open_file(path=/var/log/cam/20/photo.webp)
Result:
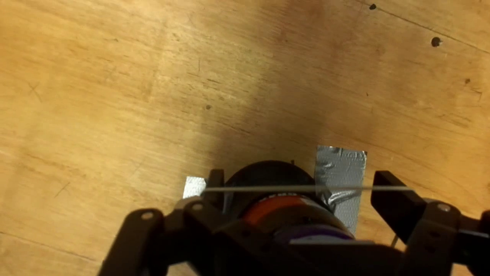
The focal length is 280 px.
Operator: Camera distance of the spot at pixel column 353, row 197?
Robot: Approximately 26.8 centimetres
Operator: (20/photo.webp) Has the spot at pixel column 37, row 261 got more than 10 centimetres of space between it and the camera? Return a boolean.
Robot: True
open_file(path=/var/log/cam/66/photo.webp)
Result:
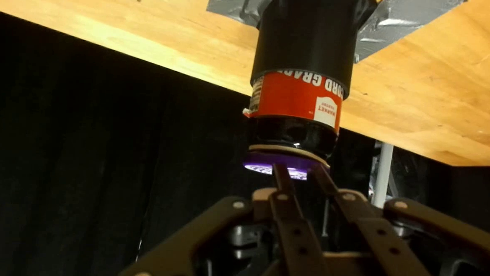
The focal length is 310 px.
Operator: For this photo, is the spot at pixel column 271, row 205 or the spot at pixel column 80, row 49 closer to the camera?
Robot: The spot at pixel column 271, row 205
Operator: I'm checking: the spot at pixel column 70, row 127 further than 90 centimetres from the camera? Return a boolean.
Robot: False
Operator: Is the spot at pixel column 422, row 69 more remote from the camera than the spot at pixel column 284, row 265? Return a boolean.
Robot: True
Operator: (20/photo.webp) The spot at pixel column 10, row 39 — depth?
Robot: Approximately 24.3 centimetres
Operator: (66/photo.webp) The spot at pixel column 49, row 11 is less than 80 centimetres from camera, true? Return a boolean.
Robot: True
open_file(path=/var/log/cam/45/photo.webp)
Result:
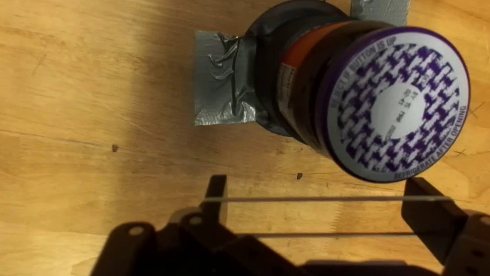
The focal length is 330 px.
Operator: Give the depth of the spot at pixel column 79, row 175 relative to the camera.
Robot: Approximately 26.4 centimetres
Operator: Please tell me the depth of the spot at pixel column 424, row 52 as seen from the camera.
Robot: Approximately 12.9 centimetres
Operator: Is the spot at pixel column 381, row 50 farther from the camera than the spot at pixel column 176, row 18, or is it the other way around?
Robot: The spot at pixel column 176, row 18
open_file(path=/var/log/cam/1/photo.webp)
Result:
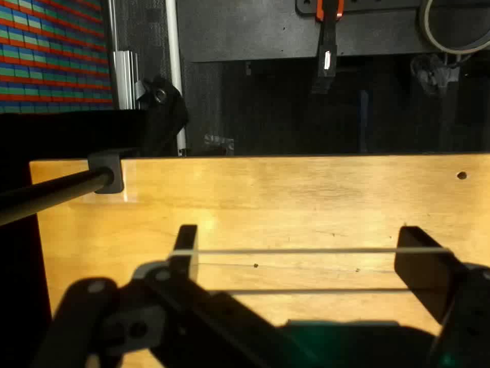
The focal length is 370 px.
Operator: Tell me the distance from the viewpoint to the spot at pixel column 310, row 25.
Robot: Approximately 52.2 centimetres
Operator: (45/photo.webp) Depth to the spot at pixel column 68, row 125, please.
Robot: Approximately 25.1 centimetres
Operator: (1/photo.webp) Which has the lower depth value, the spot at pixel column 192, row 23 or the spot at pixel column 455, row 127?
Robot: The spot at pixel column 192, row 23
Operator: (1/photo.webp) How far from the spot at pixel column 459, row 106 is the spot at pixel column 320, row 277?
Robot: Approximately 89.6 centimetres
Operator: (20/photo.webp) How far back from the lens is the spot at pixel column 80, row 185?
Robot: Approximately 25.0 centimetres
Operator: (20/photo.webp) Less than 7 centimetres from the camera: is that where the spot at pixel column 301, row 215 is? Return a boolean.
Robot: False
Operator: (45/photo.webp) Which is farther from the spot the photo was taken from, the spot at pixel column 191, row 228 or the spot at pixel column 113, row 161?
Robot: The spot at pixel column 113, row 161
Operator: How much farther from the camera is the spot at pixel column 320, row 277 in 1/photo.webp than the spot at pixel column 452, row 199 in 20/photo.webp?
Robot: 20.5 centimetres
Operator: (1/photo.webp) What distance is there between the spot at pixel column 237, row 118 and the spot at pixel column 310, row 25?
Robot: Approximately 72.2 centimetres
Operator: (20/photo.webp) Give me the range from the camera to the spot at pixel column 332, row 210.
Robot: Approximately 26.7 centimetres
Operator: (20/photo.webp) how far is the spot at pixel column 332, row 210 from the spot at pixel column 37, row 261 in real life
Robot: Approximately 27.2 centimetres
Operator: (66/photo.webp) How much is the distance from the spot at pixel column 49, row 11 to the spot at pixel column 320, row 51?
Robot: Approximately 30.7 centimetres
